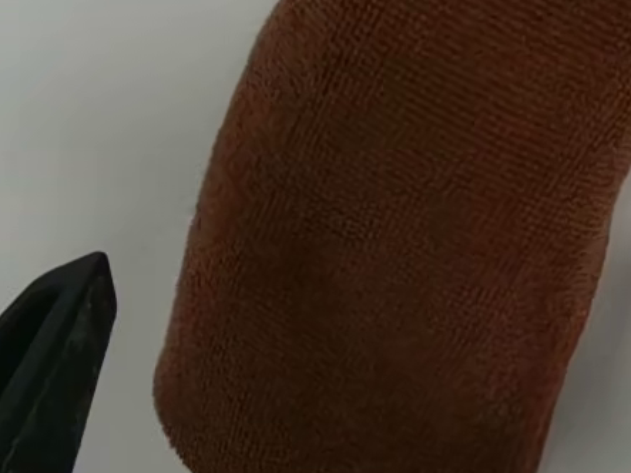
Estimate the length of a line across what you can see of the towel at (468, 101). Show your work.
True span ~ 6.0 cm
Edges: (278, 3), (623, 182)
Apparent span = sqrt((623 - 278)**2 + (182 - 3)**2) = 389 px
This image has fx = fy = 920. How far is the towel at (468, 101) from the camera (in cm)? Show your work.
Distance = focal length * true span / apparent span = 920 * 6.0 / 389 = 14.2 cm
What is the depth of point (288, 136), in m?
0.15
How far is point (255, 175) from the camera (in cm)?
15.1
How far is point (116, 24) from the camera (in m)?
0.21
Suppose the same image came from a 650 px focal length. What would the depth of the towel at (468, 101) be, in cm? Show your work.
Distance = focal length * true span / apparent span = 650 * 6.0 / 389 = 10.0 cm
